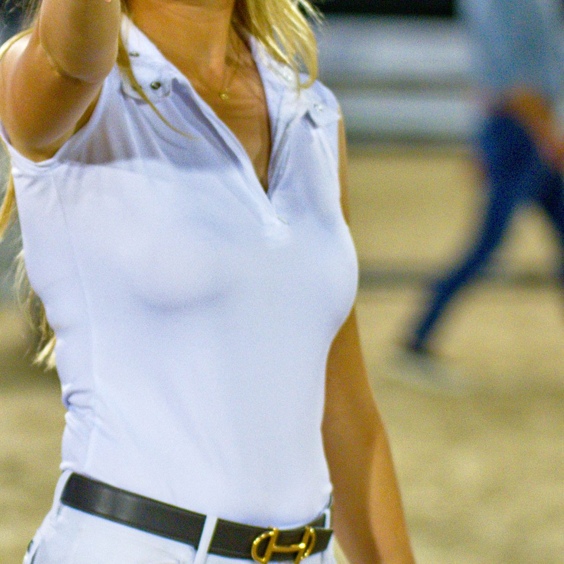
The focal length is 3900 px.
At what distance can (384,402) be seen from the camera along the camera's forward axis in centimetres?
1477

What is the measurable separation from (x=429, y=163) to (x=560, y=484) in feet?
65.7

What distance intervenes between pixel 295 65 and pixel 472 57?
437 inches

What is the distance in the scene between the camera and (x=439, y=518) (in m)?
11.6

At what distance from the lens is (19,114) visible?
3.44 metres

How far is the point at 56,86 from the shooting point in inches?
132

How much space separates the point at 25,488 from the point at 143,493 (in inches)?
338

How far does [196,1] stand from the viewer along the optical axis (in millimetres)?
3835

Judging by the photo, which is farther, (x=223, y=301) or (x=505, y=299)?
(x=505, y=299)

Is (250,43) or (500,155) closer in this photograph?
(250,43)

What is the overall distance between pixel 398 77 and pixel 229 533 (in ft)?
95.4

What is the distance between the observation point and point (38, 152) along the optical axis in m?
3.52

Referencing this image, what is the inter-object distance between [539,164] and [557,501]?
132 inches

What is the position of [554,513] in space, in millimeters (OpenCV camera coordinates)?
(815, 693, 11680)

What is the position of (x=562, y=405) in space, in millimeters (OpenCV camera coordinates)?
(1061, 467, 14763)

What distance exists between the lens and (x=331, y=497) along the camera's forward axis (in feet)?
13.1

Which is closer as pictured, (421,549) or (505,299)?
(421,549)

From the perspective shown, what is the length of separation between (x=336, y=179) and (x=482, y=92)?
1105 cm

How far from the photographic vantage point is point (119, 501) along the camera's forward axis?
11.7 ft

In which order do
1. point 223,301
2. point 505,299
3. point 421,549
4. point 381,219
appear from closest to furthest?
point 223,301 → point 421,549 → point 505,299 → point 381,219

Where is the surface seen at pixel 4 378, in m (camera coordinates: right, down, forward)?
(-1.11, 0.38, 15.63)

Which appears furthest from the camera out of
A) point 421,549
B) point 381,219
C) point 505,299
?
point 381,219

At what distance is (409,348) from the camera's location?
612 inches
